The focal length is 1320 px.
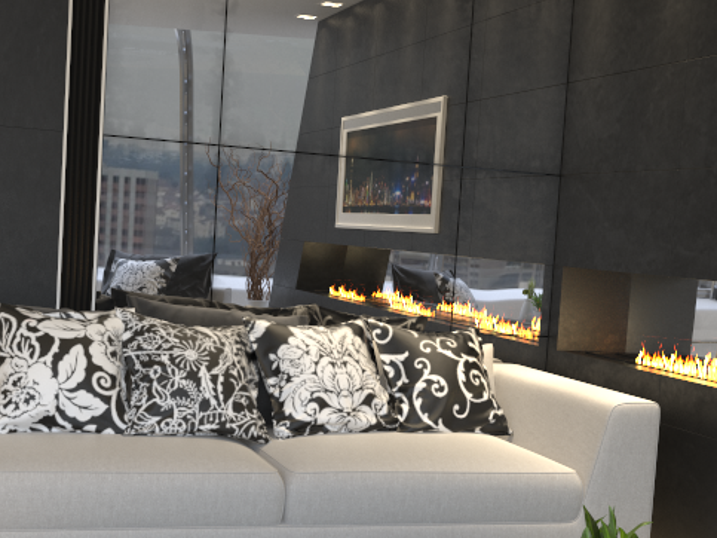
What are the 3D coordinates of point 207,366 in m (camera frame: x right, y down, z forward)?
(-0.57, 0.37, 5.01)

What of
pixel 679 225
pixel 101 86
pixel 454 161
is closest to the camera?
pixel 679 225

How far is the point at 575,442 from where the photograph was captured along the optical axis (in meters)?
5.08

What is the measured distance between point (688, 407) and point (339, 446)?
1.40m

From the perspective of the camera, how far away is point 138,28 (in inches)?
224

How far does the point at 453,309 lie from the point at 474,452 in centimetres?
133

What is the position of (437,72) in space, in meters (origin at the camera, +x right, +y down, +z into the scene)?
(0.36, -0.90, 6.11)

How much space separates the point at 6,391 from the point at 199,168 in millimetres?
1462

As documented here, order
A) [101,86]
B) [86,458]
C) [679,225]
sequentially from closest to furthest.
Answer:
1. [86,458]
2. [679,225]
3. [101,86]

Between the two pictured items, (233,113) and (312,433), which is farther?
(233,113)

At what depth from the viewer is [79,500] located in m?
4.32

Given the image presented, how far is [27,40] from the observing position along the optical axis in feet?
18.3

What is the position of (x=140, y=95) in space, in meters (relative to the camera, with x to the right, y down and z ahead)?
(-0.92, -0.73, 5.72)

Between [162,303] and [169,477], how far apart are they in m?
1.17

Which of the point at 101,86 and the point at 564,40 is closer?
the point at 101,86

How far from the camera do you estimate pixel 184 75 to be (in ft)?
18.9

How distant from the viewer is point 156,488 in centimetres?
440

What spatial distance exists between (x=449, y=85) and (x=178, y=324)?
182 centimetres

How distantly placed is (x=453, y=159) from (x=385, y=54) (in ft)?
1.89

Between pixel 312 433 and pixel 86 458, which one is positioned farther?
pixel 312 433

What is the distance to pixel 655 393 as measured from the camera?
5361 mm

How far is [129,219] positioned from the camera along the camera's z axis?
5726 mm

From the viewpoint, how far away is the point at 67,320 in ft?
16.4
